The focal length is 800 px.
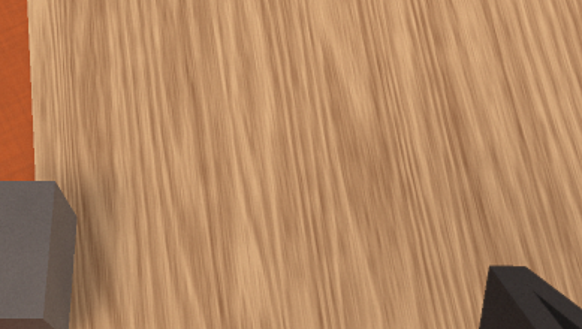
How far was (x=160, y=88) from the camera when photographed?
28.8 centimetres

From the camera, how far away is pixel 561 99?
294 mm

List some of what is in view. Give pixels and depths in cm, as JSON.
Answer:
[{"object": "block", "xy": [15, 260], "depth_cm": 22.6}]

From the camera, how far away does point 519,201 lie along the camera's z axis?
27.9 centimetres

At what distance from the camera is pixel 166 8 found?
300 mm

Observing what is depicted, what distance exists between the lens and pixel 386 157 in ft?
0.925

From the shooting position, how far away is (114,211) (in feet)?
0.883
